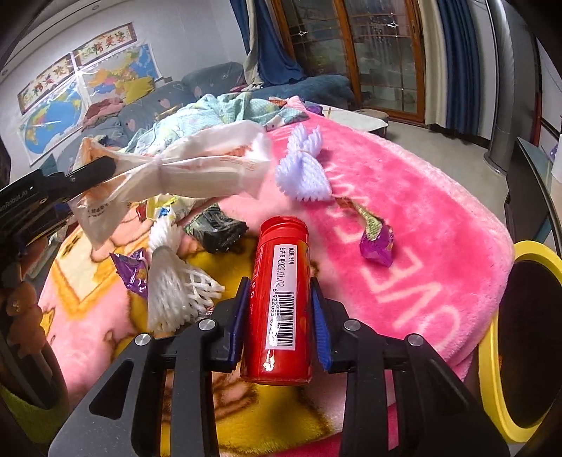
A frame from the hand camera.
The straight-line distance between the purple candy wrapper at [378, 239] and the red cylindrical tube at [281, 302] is 92 mm.
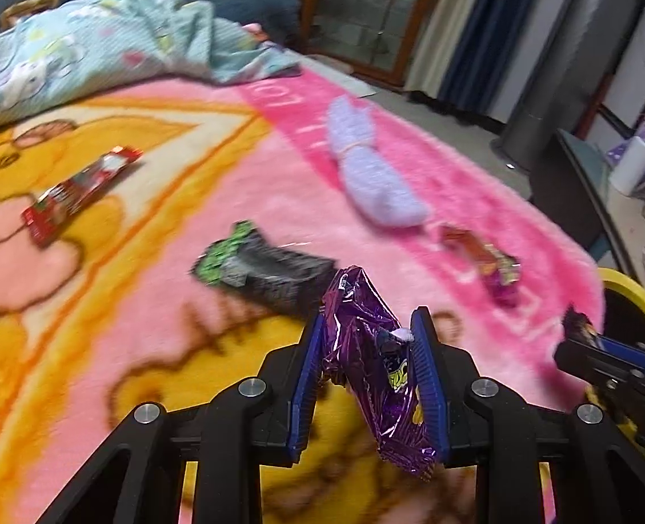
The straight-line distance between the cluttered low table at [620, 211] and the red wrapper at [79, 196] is 1156 mm.
